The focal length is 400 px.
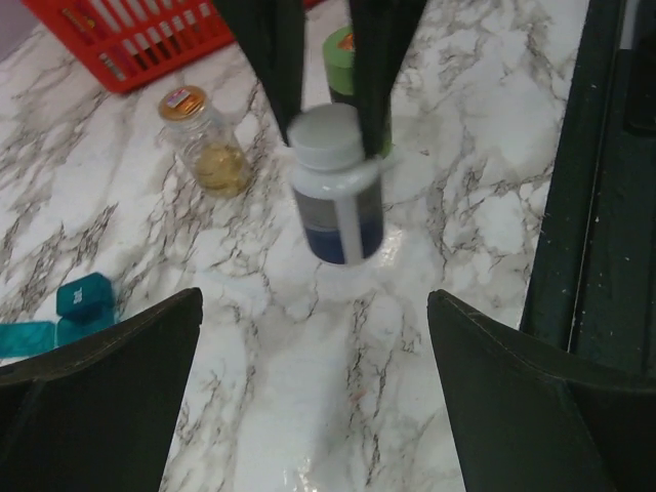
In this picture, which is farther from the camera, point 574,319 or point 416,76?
point 416,76

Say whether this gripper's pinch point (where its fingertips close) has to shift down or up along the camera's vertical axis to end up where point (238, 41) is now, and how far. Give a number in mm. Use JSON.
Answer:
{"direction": "up", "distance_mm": 104}

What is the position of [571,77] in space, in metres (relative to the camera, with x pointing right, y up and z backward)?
(0.233, 0.168, -0.385)

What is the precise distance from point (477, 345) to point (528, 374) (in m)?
0.025

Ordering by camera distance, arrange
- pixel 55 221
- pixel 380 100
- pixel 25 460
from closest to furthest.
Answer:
pixel 25 460 < pixel 380 100 < pixel 55 221

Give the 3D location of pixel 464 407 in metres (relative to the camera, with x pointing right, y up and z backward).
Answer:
(0.037, -0.043, -0.110)

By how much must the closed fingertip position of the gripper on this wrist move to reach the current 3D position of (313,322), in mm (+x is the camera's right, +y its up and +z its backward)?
(-7, -36, -158)

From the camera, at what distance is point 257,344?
305 mm

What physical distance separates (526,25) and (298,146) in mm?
383

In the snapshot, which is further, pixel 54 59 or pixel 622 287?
pixel 54 59

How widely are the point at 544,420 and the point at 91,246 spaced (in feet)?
1.317

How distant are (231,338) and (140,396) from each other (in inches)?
8.30

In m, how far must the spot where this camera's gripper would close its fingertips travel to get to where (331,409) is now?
0.156

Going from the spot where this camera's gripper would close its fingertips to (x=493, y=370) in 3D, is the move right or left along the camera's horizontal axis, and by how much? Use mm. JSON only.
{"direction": "right", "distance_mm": 43}

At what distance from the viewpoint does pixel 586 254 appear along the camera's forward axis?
0.306 m

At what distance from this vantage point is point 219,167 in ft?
1.118

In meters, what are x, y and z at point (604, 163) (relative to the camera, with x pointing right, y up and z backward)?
(0.233, 0.074, -0.338)

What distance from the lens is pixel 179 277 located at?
1.124ft

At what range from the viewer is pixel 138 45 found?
0.426 metres

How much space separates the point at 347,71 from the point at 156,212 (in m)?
0.223

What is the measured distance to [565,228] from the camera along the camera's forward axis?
12.56 inches

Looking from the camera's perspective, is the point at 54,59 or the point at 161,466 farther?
the point at 54,59

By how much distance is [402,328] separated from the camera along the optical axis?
29.5 centimetres

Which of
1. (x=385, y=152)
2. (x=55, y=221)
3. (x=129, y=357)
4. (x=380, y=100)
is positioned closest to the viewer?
(x=129, y=357)

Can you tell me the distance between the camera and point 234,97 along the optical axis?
440mm

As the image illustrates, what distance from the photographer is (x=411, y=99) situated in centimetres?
40.0

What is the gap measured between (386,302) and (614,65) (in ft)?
1.075
